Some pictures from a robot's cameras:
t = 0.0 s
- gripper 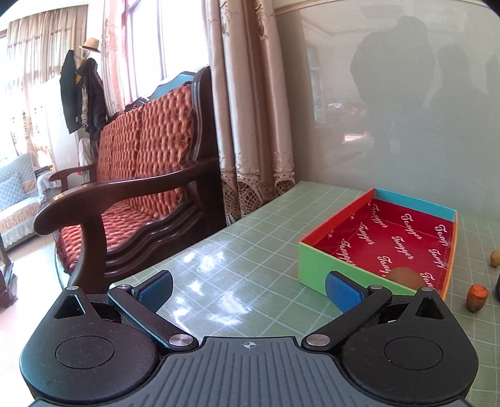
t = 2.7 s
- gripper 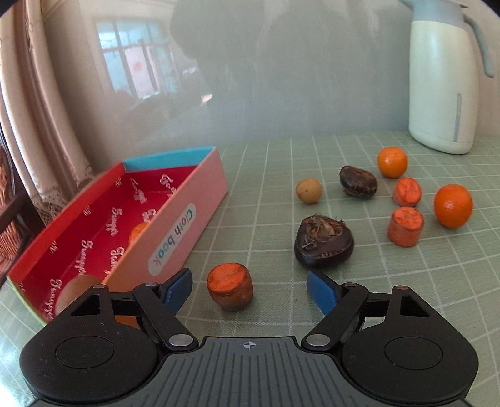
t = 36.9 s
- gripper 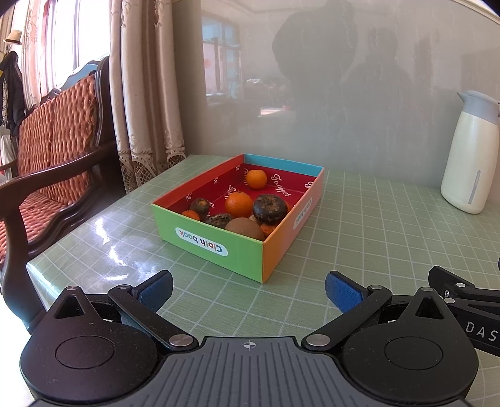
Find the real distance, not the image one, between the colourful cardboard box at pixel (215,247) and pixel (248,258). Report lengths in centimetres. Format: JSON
{"answer_cm": 4.3}
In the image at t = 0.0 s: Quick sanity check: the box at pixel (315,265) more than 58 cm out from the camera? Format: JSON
{"answer": false}
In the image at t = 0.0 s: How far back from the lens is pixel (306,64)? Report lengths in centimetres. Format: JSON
{"answer_cm": 54.7}
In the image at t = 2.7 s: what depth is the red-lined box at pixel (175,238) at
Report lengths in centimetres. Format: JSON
{"answer_cm": 19.0}
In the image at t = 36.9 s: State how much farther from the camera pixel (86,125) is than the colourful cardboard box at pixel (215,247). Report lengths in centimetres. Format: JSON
{"answer_cm": 37.8}
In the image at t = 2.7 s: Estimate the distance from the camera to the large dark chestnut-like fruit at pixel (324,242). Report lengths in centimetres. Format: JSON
{"answer_cm": 16.2}
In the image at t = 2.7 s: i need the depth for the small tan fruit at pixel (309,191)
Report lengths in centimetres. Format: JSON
{"answer_cm": 22.8}
